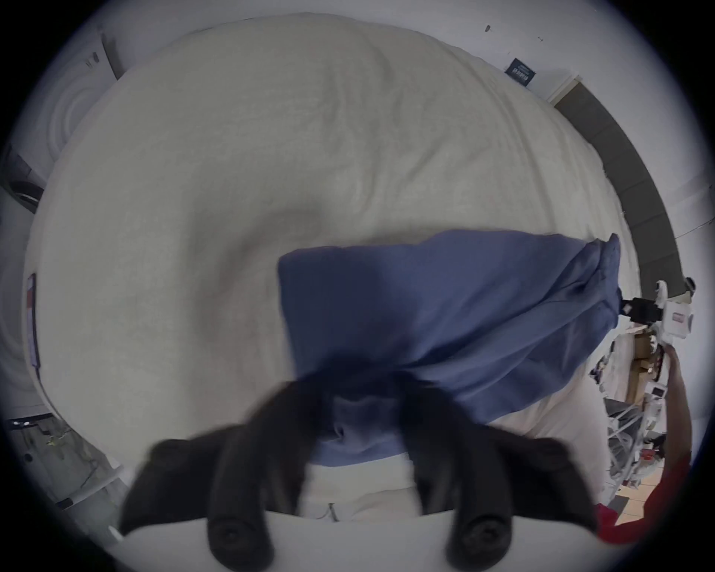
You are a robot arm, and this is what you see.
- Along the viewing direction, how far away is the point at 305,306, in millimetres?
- It's roughly 118 mm from the lens.
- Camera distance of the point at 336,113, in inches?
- Around 6.4 in.
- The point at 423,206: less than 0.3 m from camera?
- yes
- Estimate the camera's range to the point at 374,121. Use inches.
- 6.6 in or so.
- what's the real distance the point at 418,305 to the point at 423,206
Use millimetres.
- I'd say 84 mm.
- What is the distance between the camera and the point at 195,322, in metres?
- Roughly 0.116 m.
